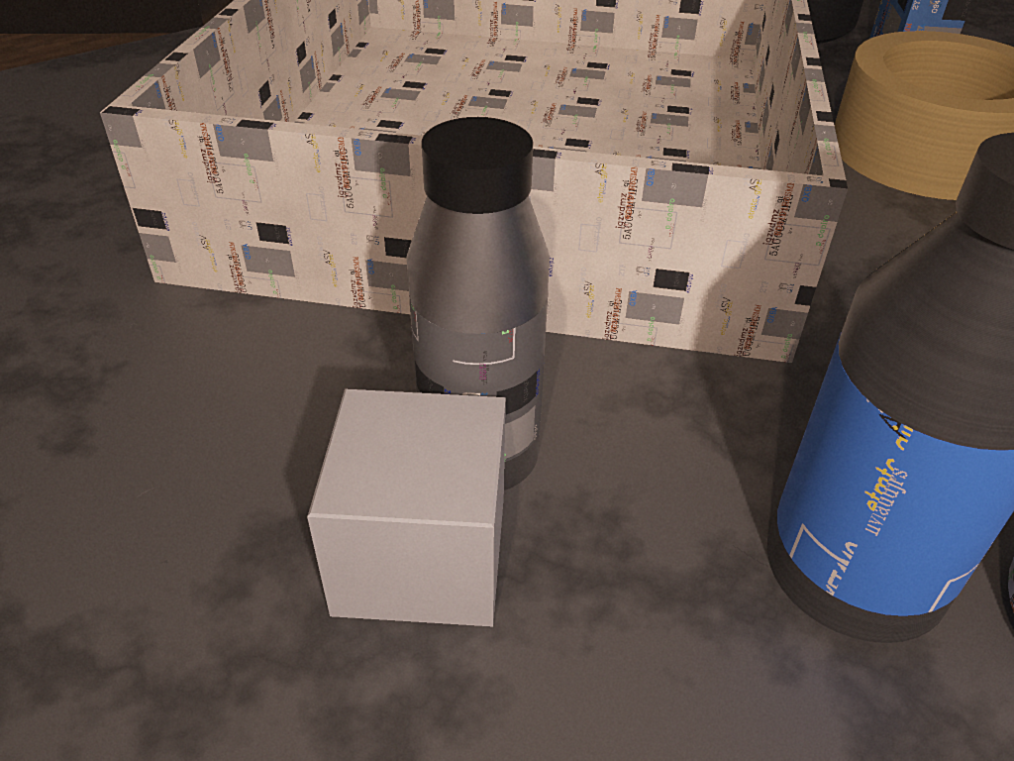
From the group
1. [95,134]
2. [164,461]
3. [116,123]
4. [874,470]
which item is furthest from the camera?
[95,134]

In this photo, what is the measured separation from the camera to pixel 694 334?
348mm

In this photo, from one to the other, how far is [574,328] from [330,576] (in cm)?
15.8

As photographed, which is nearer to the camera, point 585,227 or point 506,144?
point 506,144

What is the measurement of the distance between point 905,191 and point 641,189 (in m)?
0.22

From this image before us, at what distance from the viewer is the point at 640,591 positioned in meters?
0.27

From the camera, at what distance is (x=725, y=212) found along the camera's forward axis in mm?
309

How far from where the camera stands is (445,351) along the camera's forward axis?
254 mm

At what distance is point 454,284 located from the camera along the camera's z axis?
0.24 m

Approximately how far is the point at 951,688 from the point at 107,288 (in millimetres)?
356

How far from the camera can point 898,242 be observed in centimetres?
41.6

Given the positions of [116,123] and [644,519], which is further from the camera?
[116,123]

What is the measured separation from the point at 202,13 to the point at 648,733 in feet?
8.31

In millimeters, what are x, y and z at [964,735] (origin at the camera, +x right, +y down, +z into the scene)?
(126, 98, 236)

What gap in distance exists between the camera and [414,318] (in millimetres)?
258

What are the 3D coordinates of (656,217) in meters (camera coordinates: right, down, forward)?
(0.055, -0.060, 0.316)

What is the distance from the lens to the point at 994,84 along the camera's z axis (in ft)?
1.56
